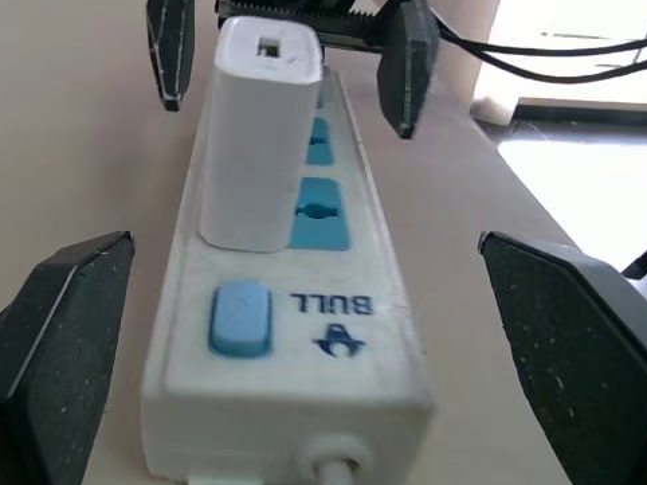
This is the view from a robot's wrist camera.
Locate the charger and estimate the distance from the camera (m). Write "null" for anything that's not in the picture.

(258, 135), 0.112 meters

